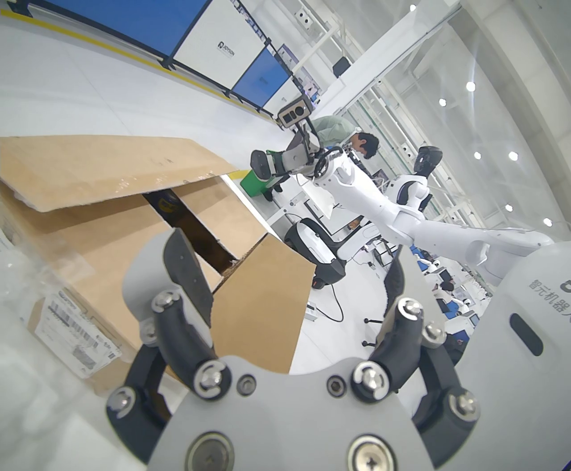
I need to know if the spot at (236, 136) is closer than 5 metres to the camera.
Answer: Yes
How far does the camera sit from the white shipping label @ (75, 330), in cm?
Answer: About 17.4 centimetres
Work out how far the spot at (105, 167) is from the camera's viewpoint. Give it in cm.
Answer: About 20.9 centimetres
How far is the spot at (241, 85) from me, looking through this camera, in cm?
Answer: About 355.6 centimetres
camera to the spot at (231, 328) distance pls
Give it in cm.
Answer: About 22.7 centimetres
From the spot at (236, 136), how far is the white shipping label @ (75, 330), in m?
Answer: About 3.299 metres
